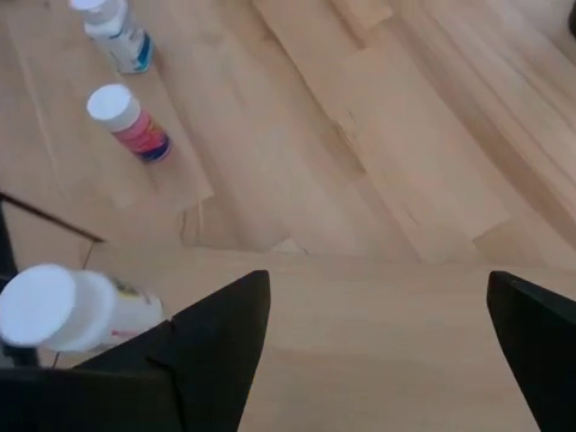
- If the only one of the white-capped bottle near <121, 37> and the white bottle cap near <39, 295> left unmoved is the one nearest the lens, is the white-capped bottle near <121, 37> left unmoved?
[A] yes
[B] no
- [B] no
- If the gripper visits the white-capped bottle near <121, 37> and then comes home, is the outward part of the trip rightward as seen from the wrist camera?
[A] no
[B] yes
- [A] no
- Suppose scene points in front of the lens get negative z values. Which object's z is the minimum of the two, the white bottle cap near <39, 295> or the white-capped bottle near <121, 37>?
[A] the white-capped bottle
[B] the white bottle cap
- [A] the white-capped bottle
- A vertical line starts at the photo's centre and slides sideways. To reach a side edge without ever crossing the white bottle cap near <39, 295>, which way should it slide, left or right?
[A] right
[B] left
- [A] right
